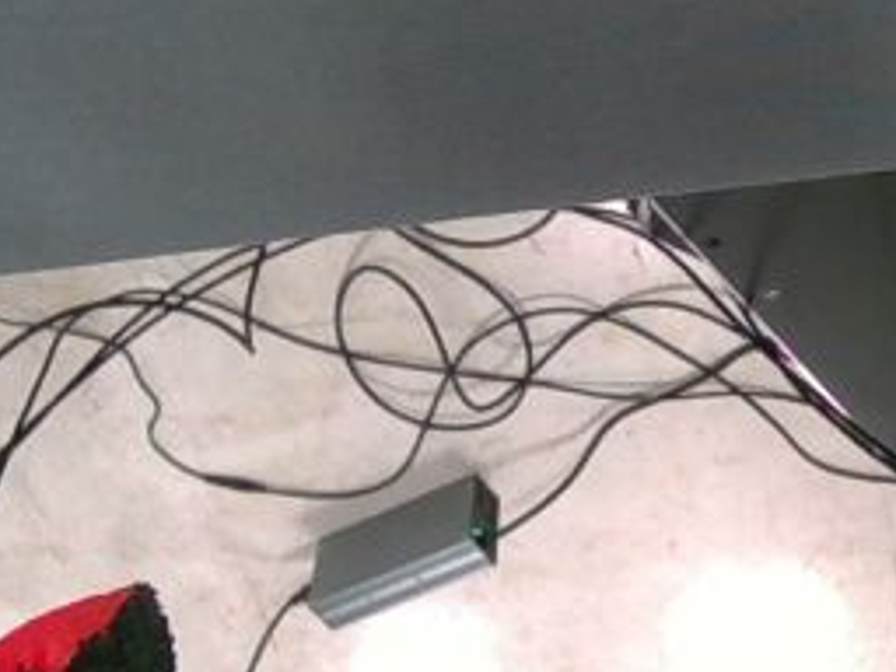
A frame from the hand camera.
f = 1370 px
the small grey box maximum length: 21 cm
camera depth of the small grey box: 140 cm
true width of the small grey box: 9 cm
